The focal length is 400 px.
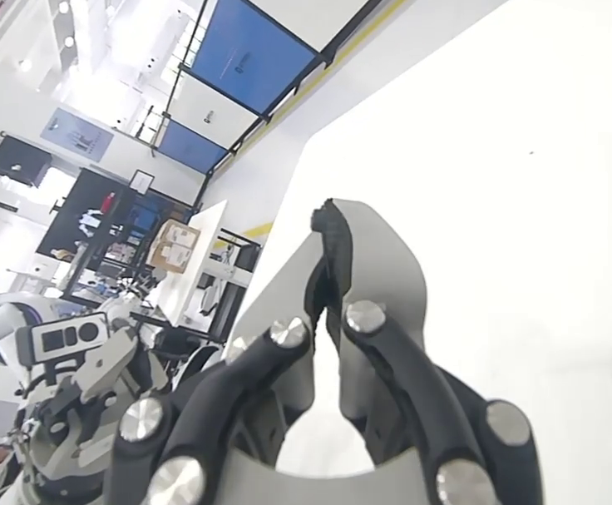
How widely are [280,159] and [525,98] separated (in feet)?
9.345

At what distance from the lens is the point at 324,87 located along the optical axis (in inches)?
111.35

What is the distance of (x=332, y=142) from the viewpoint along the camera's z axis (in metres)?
0.678

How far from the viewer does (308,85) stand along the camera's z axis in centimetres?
316.1

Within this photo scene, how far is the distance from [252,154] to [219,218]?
243.9cm

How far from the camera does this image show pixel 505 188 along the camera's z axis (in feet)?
0.994

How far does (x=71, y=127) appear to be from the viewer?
5.158 meters

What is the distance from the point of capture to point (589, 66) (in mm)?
271

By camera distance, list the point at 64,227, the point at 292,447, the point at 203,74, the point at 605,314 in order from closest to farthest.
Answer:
the point at 605,314 < the point at 292,447 < the point at 203,74 < the point at 64,227

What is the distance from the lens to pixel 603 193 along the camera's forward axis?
23.2cm

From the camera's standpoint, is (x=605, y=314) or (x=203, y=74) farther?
(x=203, y=74)

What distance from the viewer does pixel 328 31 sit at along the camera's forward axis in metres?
2.770

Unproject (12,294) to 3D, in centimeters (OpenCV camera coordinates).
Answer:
(-115.7, 16.3, 159.1)

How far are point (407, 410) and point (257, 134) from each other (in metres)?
4.271

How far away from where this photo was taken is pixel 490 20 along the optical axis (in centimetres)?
40.5

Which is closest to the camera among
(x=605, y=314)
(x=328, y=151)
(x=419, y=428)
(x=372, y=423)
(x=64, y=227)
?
(x=419, y=428)

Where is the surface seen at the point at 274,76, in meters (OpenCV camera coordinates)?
(-0.247, -1.625, 3.376)

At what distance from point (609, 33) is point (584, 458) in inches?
11.90

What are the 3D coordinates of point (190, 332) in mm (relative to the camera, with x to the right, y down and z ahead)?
(-755, 530, 2637)

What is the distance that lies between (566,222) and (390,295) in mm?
219

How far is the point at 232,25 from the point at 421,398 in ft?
11.524

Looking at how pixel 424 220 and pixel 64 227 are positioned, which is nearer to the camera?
pixel 424 220

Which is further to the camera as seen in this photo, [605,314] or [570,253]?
[570,253]
